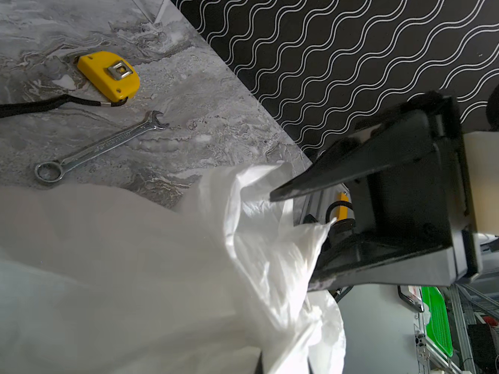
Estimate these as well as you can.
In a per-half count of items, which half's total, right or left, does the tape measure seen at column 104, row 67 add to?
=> left
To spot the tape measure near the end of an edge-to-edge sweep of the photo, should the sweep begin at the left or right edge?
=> right
